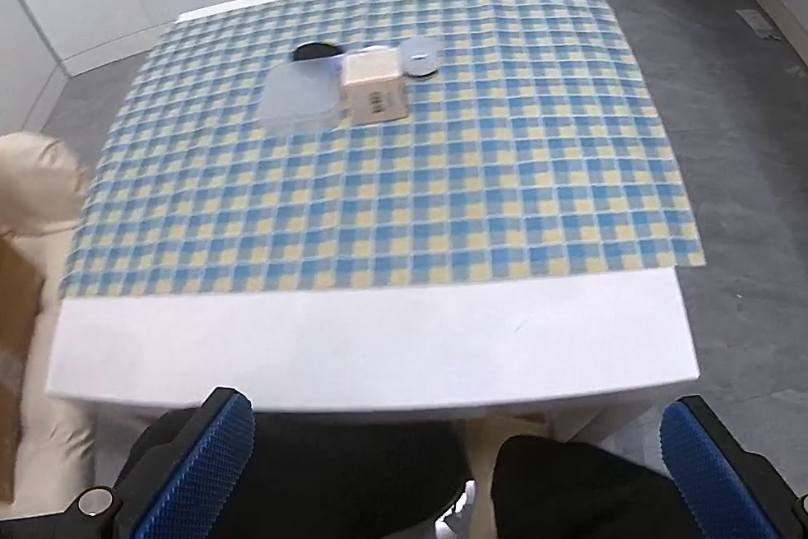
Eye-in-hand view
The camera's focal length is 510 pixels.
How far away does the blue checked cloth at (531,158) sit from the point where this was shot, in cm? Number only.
42.5
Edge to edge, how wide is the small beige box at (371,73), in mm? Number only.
54
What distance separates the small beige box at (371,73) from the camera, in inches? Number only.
16.3
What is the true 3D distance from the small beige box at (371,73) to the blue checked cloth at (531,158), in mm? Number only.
156
